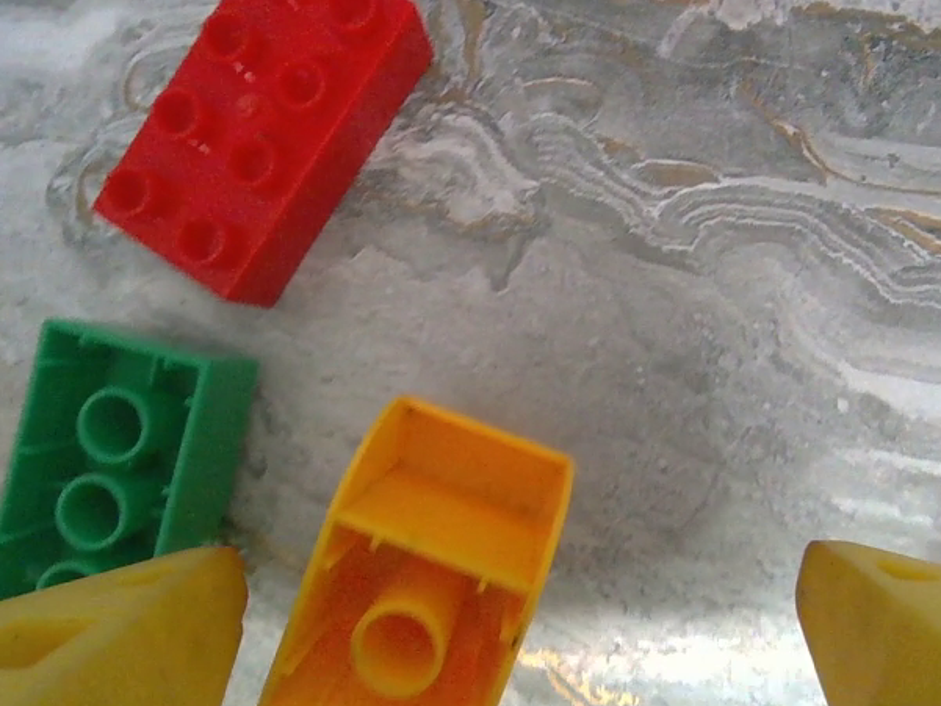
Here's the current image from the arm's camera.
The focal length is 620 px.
<question>Which side edge of the image, left or right, would the red brick at <259, 121> reach if pushed sideways along the longest route out?</question>
<answer>Right.</answer>
<question>Facing the lens head-on, would the red brick at <259, 121> be off to your left or right?</question>
<answer>Right.</answer>
<question>From the camera's view, if the gripper moved a little leftward, would the space between it and the green brick at <118, 457> get smaller or larger?</question>
<answer>Smaller.</answer>
<question>If someone blew on the green brick at <118, 457> from the side facing the middle of the photo, which way would it drift in the image, right or left?</question>
<answer>Left.</answer>
